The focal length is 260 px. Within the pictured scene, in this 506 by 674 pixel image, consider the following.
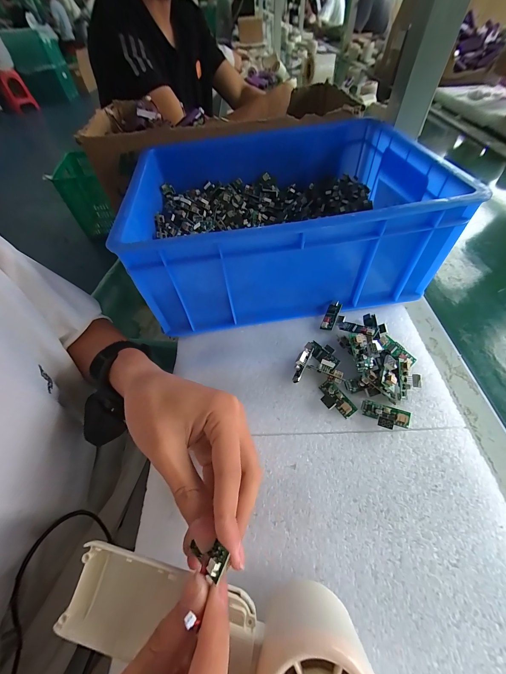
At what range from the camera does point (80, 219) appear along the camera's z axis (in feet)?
5.830

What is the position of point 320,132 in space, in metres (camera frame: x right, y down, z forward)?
(0.098, -0.295, 0.370)

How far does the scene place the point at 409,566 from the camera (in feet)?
0.563

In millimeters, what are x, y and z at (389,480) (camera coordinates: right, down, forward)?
(108, 113, 202)

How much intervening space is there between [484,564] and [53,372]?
382 mm

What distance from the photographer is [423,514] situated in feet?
0.618

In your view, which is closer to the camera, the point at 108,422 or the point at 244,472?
the point at 244,472

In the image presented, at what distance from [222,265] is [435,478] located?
0.251 m

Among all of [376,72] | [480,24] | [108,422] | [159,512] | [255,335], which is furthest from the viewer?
[376,72]

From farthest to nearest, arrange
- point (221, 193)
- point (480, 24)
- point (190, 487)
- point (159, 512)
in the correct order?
point (480, 24), point (221, 193), point (159, 512), point (190, 487)

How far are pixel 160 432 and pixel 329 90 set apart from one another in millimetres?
669

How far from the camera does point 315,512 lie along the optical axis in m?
0.193

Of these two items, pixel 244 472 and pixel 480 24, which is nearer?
pixel 244 472

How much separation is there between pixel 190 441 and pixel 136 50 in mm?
912

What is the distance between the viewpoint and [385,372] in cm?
23.3

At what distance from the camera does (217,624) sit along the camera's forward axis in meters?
0.117

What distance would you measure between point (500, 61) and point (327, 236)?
1.035m

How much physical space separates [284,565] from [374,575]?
59mm

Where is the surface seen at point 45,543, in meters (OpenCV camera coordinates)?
(-0.193, 0.192, 0.238)

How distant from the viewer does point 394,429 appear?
22.3cm

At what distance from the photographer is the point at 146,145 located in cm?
36.4

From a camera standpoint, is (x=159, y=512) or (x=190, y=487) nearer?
(x=190, y=487)

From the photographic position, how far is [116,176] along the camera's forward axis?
0.403 meters
